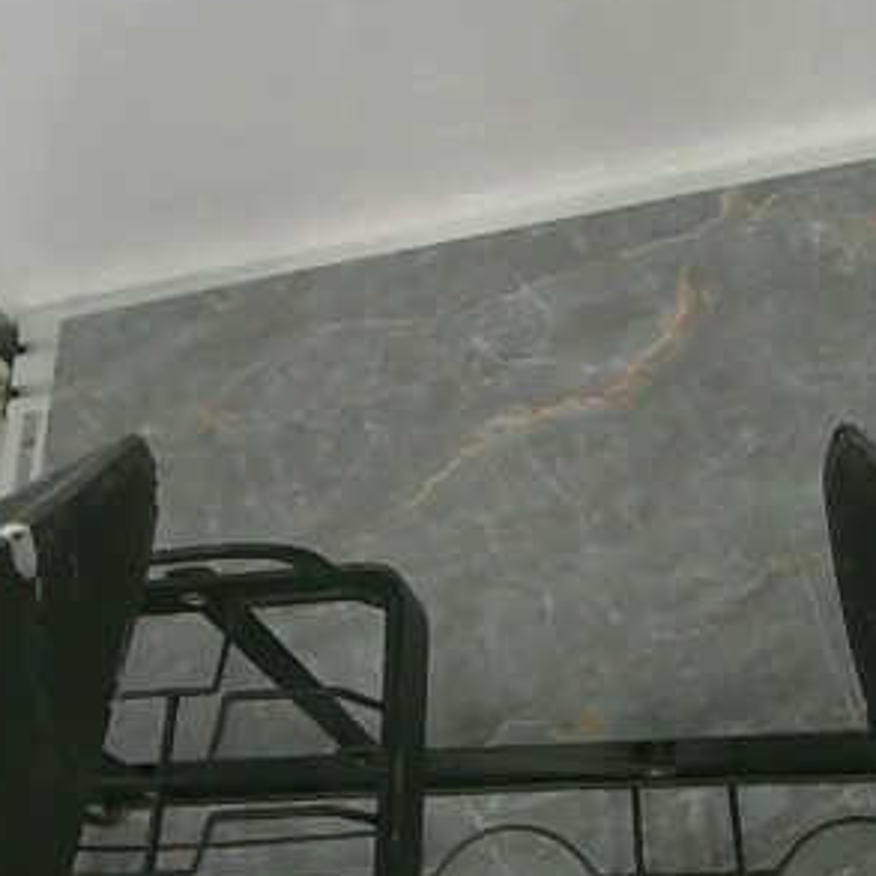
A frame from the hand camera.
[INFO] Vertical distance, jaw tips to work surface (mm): 354
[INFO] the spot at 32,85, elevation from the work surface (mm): 138
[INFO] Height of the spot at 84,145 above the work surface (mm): 96
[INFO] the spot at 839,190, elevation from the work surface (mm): 0
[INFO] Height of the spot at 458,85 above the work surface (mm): 82
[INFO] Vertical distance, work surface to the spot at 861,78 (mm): 30
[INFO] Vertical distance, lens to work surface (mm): 485
